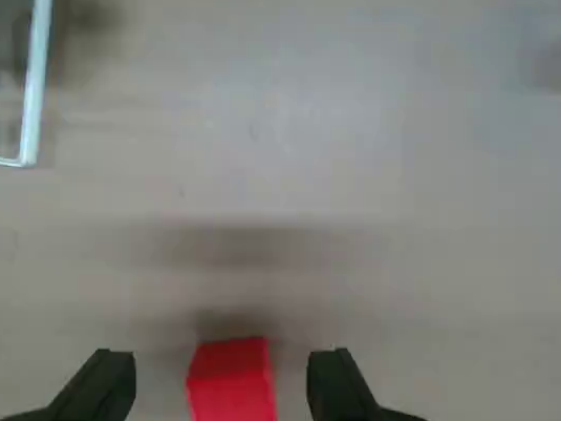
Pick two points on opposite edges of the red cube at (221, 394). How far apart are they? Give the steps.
Real span: about 4.8 cm
Endpoints: (189, 398), (272, 390)
Span in the image = sqrt((272 - 189)^2 + (398 - 390)^2) = 83 px
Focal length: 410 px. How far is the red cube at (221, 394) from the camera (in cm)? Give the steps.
Distance from the camera = focal length * real span / span in the image = 410 * 4.8 / 83 = 23.7 cm
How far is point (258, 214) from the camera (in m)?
0.267
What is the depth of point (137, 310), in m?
0.278
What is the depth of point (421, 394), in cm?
28.3
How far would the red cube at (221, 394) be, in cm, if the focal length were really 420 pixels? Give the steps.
Distance from the camera = focal length * real span / span in the image = 420 * 4.8 / 83 = 24.3 cm
